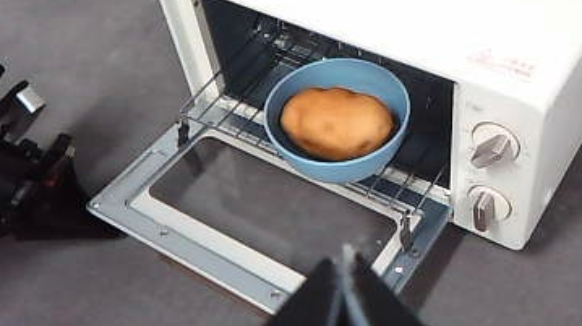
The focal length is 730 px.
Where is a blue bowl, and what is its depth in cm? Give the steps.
Pixel: (362, 77)
Edges: (265, 120), (407, 120)
Size in the image = 407 - 265 = 142 px
Real size ≈ 11.8 cm
Distance = focal length · real size / size in the image = 730 · 11.8 / 142 = 60.7 cm
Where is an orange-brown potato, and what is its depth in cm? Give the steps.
Pixel: (338, 125)
Edges: (281, 124), (393, 124)
Size in the image = 393 - 281 = 112 px
Real size ≈ 9.3 cm
Distance = focal length · real size / size in the image = 730 · 9.3 / 112 = 60.6 cm
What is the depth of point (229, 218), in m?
0.699
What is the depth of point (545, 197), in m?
0.628
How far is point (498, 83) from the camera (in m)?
0.502
